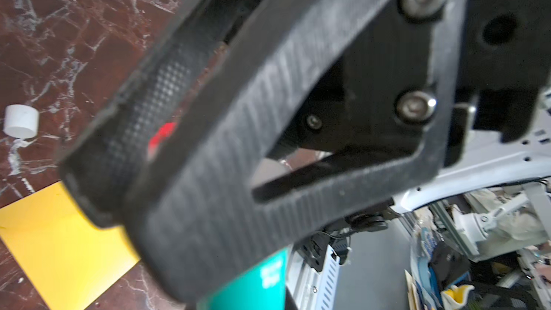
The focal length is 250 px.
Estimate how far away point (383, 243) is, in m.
0.648
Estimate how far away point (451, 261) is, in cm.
72.1
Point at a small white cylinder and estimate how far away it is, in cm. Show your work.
Pixel: (22, 115)
Edge pixels: (19, 138), (23, 105)
Apparent size = √((23 - 19)² + (138 - 105)²) = 33 px
Physical size ≈ 3.0 cm
Depth = focal length · physical size / apparent size = 250 · 3.0 / 33 = 22.7 cm
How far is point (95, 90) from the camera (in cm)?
31.1
